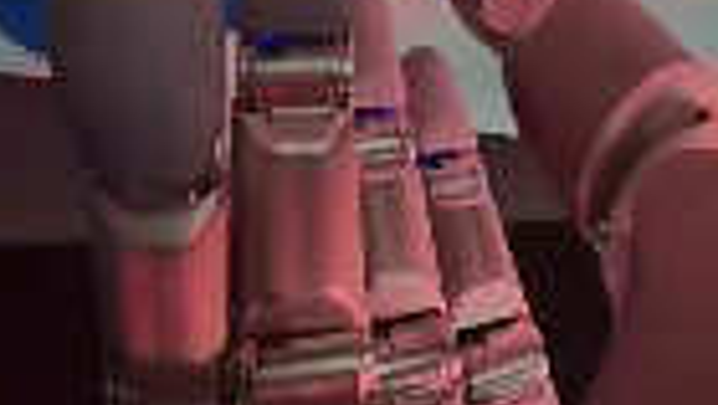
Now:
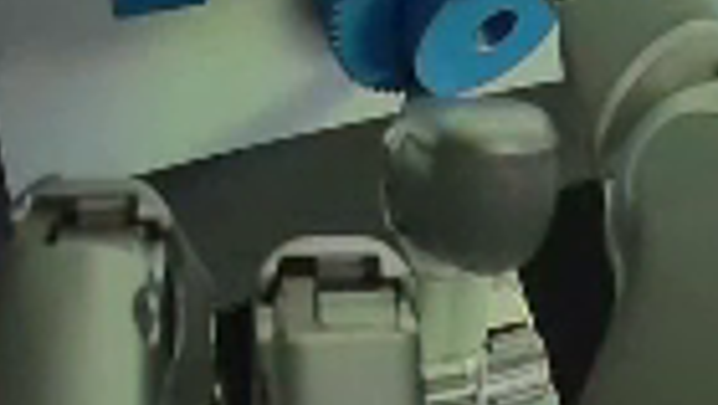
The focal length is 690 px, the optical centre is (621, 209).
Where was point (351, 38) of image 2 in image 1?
out of view
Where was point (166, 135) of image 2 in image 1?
out of view
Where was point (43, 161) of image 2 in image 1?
out of view
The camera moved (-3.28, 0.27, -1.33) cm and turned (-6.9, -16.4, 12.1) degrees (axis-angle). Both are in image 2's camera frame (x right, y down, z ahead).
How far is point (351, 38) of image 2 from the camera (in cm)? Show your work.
In image 1: out of view, so can't triangulate
Estimated depth ~ 12.0 cm
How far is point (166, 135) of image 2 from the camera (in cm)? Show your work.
In image 1: out of view, so can't triangulate
Estimated depth ~ 12.9 cm
